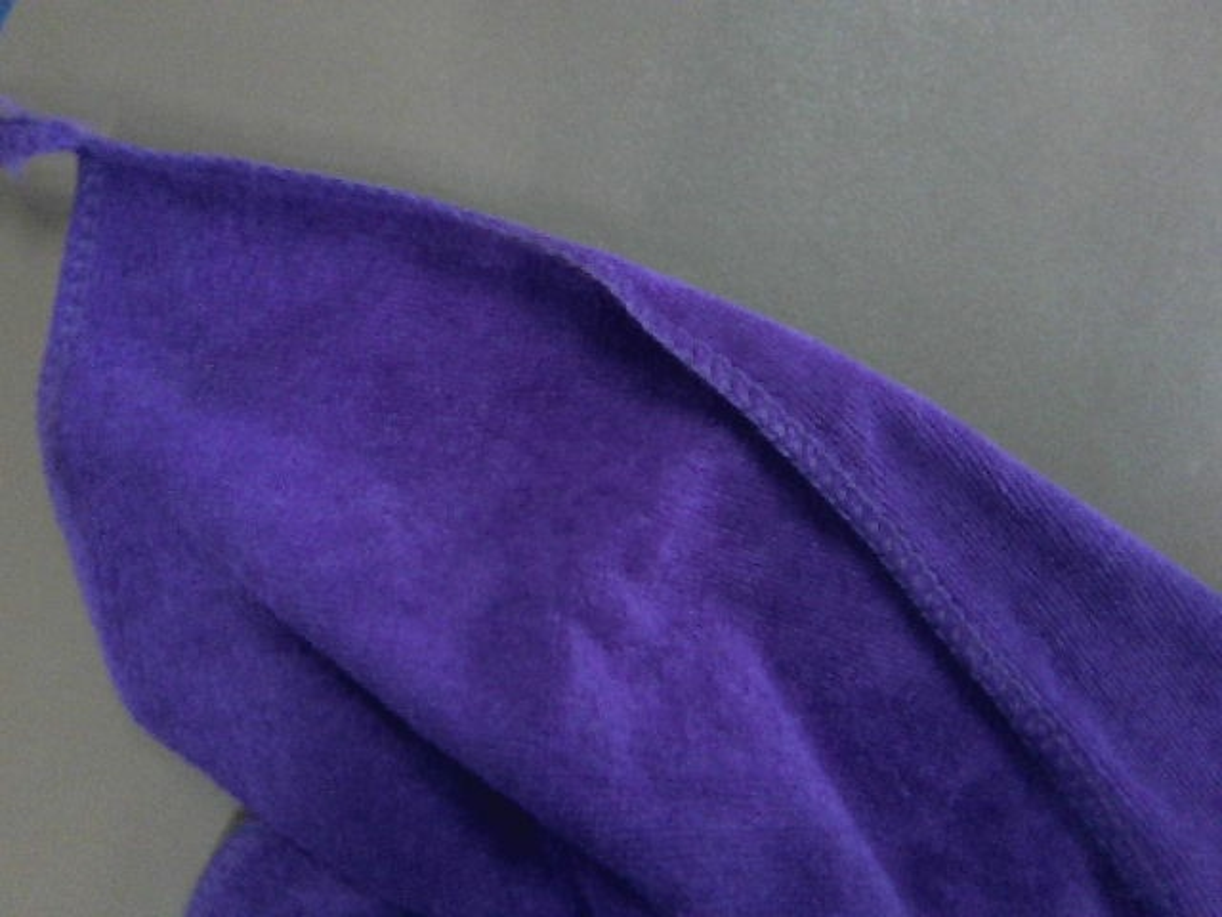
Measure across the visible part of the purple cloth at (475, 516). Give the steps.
True size ≈ 18.3 cm
Edge pixels: (58, 516), (1102, 516)
Apparent size = 1102 - 58 = 1044 px
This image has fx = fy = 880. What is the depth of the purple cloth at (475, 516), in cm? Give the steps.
Distance = focal length × true size / apparent size = 880 × 18.3 / 1044 = 15.4 cm
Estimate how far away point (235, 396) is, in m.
0.157
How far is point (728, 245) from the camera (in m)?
0.161
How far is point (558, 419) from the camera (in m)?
0.157
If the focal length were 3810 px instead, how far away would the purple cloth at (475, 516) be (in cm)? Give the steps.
Distance = focal length × true size / apparent size = 3810 × 18.3 / 1044 = 66.8 cm
